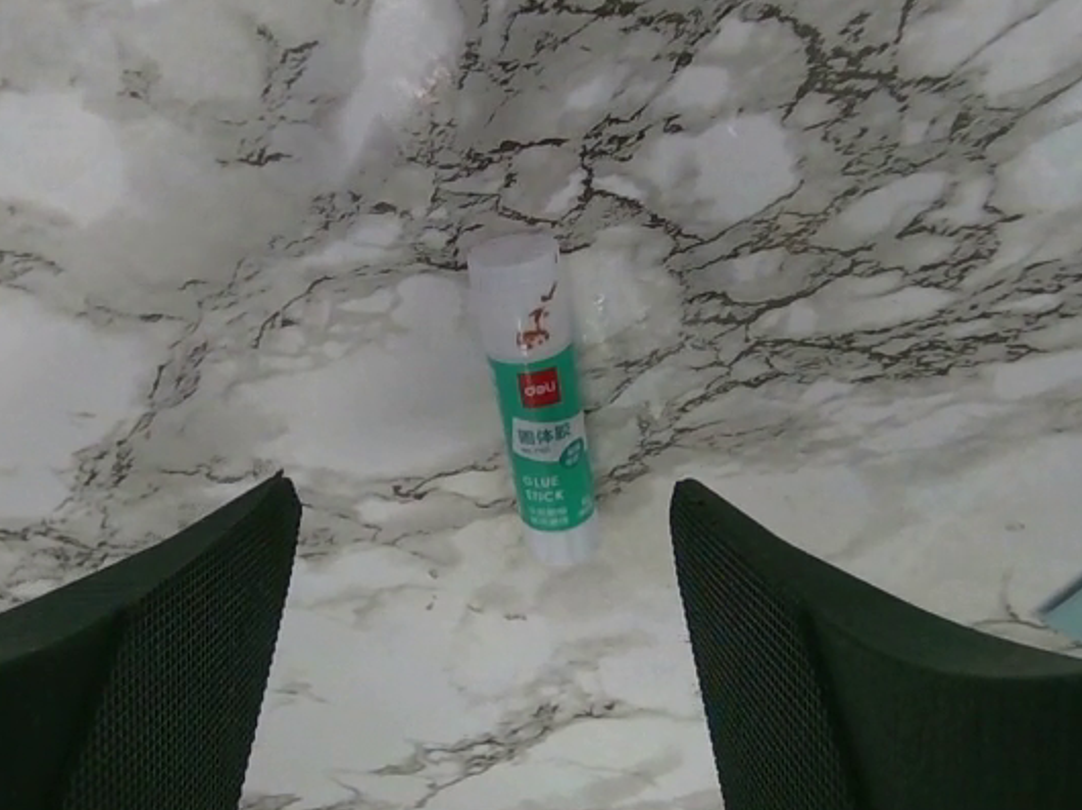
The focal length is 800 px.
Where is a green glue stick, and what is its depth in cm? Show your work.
Position in the image: (519, 296)
Edges: (499, 407), (579, 392)
Size in the image = sqrt((579 - 499)**2 + (407 - 392)**2) = 81 px
Actual size ~ 1.8 cm
Depth = focal length * actual size / size in the image = 800 * 1.8 / 81 = 17.8 cm
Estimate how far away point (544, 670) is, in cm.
25.2
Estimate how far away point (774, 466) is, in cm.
20.0
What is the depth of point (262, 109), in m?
0.170
